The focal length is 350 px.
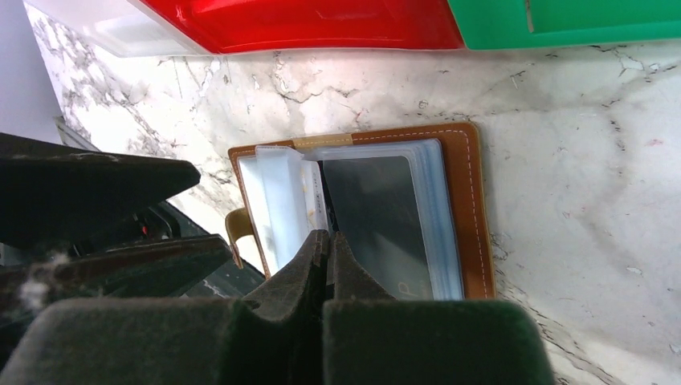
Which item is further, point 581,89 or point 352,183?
point 352,183

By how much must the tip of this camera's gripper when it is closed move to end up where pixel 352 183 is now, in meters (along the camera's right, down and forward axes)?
(0.010, -0.024, 0.009)

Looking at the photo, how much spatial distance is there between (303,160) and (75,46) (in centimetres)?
37.9

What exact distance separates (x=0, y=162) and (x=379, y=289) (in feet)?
0.415

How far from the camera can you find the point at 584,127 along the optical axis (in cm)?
10.5

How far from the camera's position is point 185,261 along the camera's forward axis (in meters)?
0.125

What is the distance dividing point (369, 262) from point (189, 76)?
0.183m

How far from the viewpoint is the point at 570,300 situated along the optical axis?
0.412 feet

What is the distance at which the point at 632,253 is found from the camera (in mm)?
108

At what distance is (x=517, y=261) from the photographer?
0.439ft

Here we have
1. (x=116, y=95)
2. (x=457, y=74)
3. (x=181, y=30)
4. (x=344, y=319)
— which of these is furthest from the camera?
(x=116, y=95)

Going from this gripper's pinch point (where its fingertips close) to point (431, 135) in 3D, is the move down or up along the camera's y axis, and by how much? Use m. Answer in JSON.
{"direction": "up", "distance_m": 0.041}

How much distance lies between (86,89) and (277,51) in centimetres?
36.0

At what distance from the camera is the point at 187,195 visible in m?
0.321

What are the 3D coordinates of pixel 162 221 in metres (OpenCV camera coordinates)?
(-0.195, 0.030, 0.375)

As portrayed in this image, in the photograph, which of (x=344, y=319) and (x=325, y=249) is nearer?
(x=344, y=319)

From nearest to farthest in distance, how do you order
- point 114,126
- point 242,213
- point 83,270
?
point 83,270 < point 242,213 < point 114,126

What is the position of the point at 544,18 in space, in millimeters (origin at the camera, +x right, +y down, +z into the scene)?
(42, -36, 71)

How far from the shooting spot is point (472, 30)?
0.080 meters

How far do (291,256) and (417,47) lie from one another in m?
0.147

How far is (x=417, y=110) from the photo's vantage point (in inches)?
5.47

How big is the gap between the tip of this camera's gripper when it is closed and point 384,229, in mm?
25

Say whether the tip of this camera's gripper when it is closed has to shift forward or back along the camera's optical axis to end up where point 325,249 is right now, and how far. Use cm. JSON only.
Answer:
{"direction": "back", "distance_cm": 3.0}

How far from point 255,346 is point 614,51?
115 mm

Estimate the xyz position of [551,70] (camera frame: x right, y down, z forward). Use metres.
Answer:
(0.064, -0.038, 0.105)

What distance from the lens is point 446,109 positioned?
13.1cm

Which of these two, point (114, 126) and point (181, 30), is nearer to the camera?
point (181, 30)
